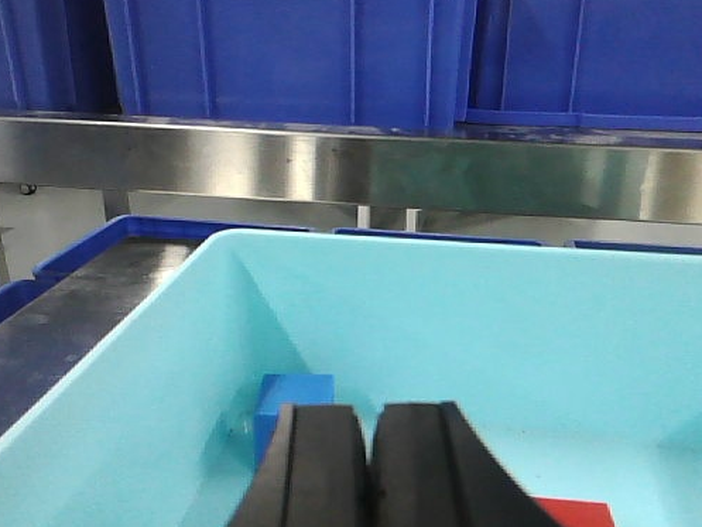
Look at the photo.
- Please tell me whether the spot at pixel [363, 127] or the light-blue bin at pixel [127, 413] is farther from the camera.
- the spot at pixel [363, 127]
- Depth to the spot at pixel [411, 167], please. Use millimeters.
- 556 mm
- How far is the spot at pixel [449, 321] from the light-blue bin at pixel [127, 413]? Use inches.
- 6.2 in
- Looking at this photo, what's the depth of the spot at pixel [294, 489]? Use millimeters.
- 90 mm
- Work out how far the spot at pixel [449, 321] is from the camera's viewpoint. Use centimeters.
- 34.5 cm
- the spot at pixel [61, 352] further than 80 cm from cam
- no
